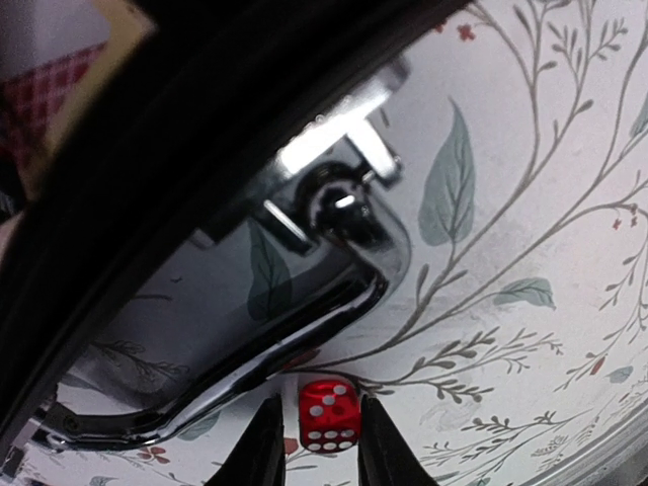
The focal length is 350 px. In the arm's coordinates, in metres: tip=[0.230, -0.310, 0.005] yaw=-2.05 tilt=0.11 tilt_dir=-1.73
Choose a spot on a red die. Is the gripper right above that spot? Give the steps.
Red die: pixel (329, 402)
Spot straight below the gripper: (322, 412)
Offset right in the image ~ 0.002 m
Offset up in the image ~ 0.012 m
Image right, in the arm's axes = (cos(yaw), sin(yaw)) = (cos(-2.05), sin(-2.05)) = (-0.461, -0.887)
Image up, in the arm's axes = (-sin(yaw), cos(yaw)) = (0.887, -0.461)
Move = offset right * image right + offset up * image up = 0.002 * (-0.461, -0.887) + 0.012 * (0.887, -0.461) = (0.010, -0.007) m
Target = tip + move = (0.230, -0.310) + (0.010, -0.007) = (0.240, -0.317) m
Distance to move = sqrt(0.010**2 + (-0.007)**2) = 0.012 m
Lined up (within 0.02 m)? 0.012 < 0.02, so yes
